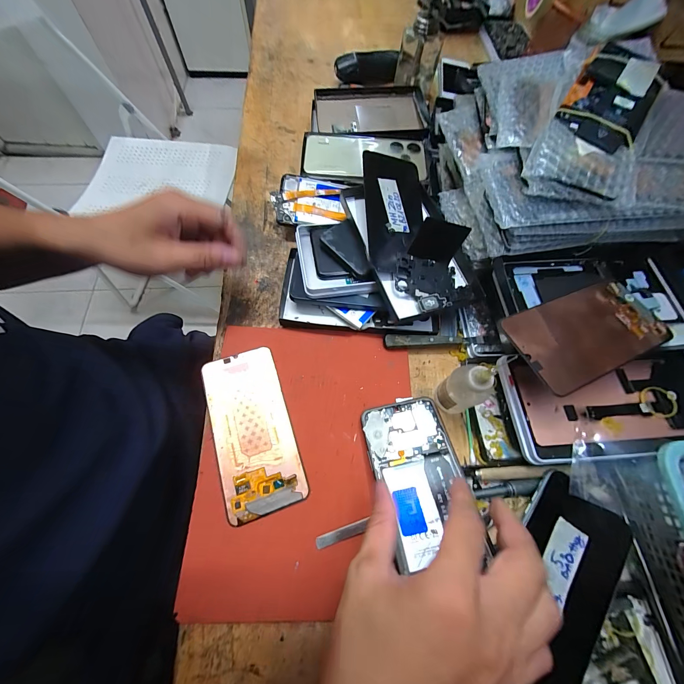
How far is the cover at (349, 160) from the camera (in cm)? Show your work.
Edge pixels: (301, 156), (427, 165)
Real span ~ 17.9 cm
Apparent span = sqrt((427 - 301)**2 + (165 - 156)**2) = 126 px
Focal length ~ 290 px
Depth = focal length * real span / apparent span = 290 * 17.9 / 126 = 41.2 cm
